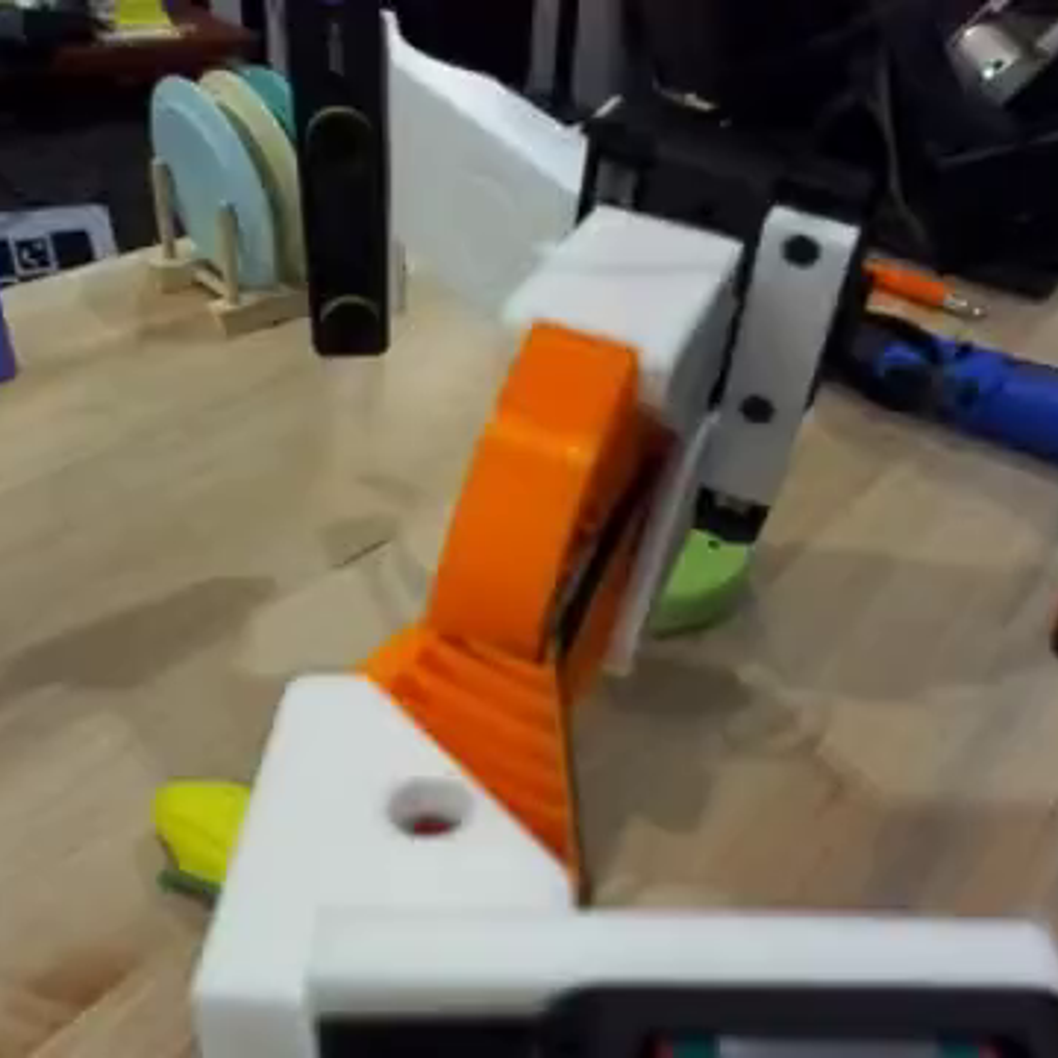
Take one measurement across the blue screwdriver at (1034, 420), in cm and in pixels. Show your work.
Physical size ~ 4.3 cm
Endpoints: (1025, 450), (1052, 369)
Size in the image = sqrt((1052 - 1025)**2 + (450 - 369)**2) = 85 px
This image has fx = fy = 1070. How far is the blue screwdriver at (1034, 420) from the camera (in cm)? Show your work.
Depth = focal length * physical size / size in the image = 1070 * 4.3 / 85 = 54.1 cm
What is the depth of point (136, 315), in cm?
60.1
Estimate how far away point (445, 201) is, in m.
0.298
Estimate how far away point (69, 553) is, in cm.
43.5
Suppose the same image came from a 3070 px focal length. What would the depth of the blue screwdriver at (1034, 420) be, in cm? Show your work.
Depth = focal length * physical size / size in the image = 3070 * 4.3 / 85 = 155.3 cm
